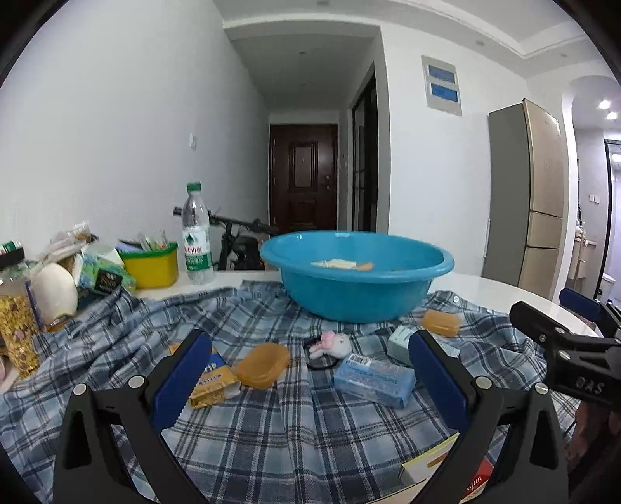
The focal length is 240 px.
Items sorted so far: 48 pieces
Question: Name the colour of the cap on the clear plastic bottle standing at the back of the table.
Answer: The bottle's cap is green.

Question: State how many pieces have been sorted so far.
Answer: 48 pieces

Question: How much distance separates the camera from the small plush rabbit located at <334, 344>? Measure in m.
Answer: Estimated at 0.264 meters.

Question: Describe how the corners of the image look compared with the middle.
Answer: The corners are blacked out by a dark rounded border, while the middle is clearly visible.

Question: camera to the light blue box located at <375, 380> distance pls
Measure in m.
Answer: Estimated at 0.205 meters.

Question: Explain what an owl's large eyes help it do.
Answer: An owl's large eyes gather plenty of light, helping it see and hunt in dim conditions.

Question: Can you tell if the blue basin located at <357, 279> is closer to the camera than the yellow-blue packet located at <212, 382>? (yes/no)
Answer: No.

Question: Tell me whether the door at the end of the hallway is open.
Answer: No, it's closed.

